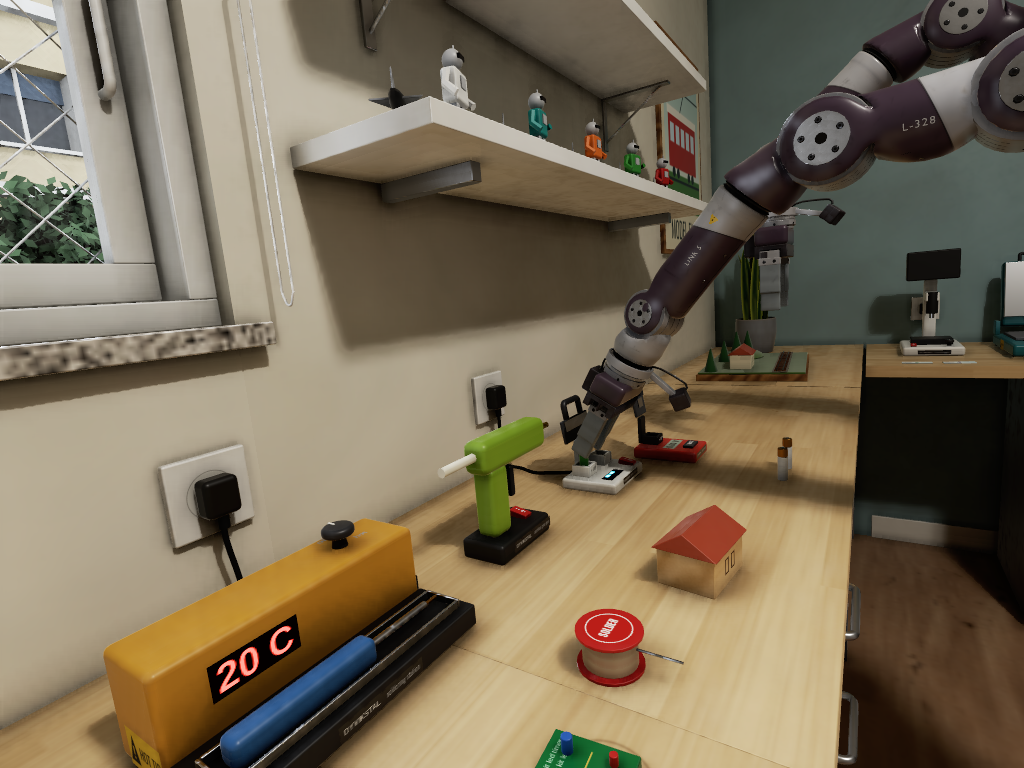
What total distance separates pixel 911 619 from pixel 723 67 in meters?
2.143

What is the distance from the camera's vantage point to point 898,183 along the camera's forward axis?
6.499 feet

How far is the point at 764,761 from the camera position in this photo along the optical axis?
34.4cm

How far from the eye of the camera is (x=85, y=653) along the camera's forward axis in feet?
1.563

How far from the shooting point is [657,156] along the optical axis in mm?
1724

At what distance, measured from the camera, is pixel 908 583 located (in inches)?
74.18

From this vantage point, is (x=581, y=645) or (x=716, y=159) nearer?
(x=581, y=645)

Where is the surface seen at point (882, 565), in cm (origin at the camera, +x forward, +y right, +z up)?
(201.1, 138.1, -67.7)

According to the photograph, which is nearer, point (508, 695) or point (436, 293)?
point (508, 695)

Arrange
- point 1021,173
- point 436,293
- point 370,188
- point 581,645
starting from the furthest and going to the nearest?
point 1021,173, point 436,293, point 370,188, point 581,645

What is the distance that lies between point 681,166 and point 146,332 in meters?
1.817

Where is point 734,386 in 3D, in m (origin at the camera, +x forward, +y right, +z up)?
(1.526, 0.630, -0.007)

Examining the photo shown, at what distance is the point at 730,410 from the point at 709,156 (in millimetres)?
1491

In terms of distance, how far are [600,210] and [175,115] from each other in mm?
846

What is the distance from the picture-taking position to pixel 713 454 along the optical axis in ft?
3.123

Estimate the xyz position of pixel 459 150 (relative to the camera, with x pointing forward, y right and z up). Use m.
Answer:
(0.620, -0.060, 0.269)

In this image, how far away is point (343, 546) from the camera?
0.497 metres

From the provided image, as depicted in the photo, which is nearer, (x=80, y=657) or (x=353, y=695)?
(x=353, y=695)

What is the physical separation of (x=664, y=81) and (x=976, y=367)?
46.78 inches

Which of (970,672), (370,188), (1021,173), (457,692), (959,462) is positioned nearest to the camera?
(457,692)

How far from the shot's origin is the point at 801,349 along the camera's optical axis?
84.00 inches

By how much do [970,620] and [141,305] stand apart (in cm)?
226.0

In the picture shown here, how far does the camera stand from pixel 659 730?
0.374m
